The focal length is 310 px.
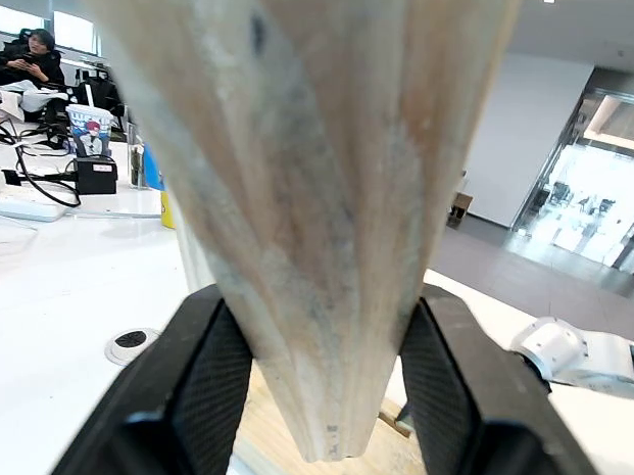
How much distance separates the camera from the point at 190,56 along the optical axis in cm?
4.0

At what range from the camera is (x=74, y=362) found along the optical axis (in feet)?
0.99

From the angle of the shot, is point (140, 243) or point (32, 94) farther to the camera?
point (32, 94)

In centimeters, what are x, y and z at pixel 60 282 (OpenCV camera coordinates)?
(-33.7, 6.0, 40.8)

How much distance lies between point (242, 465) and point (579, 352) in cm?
33.3

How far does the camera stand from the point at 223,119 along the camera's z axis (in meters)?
0.04

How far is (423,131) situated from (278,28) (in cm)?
2.3

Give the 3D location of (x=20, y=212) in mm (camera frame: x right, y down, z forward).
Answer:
(-498, -40, 529)

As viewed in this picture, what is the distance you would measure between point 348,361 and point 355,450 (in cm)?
6.9

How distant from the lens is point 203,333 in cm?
6.0

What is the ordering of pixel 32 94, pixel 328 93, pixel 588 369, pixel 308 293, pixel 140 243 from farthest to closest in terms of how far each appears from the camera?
pixel 32 94 > pixel 140 243 > pixel 588 369 > pixel 308 293 > pixel 328 93

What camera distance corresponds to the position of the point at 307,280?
0.06 metres

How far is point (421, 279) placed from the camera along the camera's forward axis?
0.218 feet

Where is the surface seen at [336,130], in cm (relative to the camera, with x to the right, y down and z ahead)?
(0.3, -1.5, 4.4)

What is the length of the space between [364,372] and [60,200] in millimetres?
706

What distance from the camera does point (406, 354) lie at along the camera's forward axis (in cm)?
7.9

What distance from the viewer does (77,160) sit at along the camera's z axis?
26.06 inches

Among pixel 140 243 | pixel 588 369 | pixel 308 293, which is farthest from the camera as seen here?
pixel 140 243

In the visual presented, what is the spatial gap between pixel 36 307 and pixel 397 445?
42.6cm

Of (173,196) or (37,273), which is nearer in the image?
(173,196)

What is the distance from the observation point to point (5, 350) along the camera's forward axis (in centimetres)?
29.4

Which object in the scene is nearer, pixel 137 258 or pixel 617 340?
pixel 617 340

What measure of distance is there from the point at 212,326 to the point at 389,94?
0.172ft
